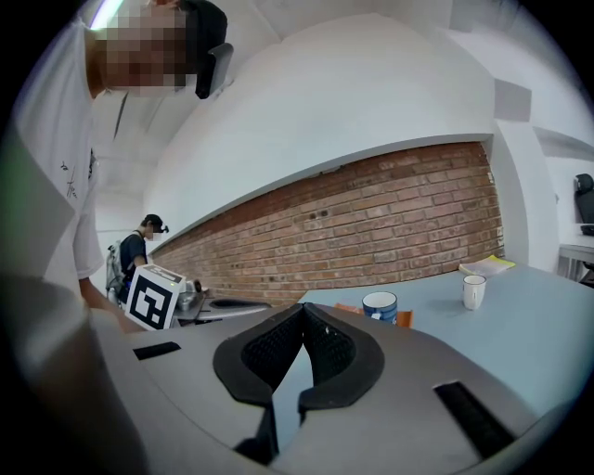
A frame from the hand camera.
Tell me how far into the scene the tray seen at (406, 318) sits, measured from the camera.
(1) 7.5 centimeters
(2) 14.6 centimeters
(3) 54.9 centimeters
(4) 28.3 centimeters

4

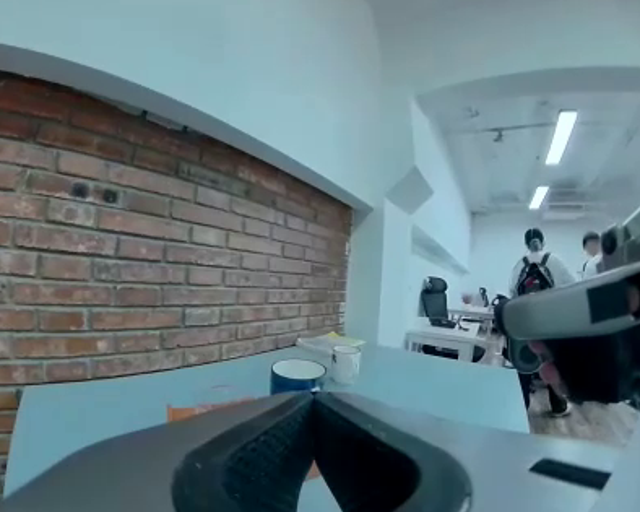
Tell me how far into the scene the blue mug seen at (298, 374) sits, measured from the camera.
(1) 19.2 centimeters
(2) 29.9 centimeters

2

